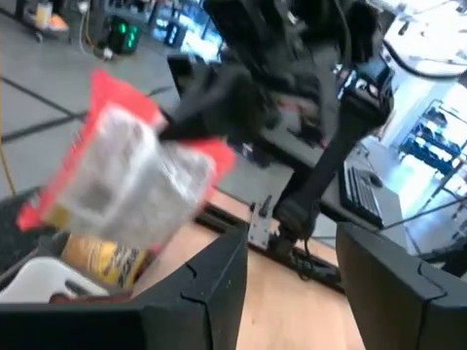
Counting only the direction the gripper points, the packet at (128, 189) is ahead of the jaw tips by 10.7 centimeters.
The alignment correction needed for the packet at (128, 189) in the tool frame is 10.2 centimeters to the left and 2.7 centimeters down.
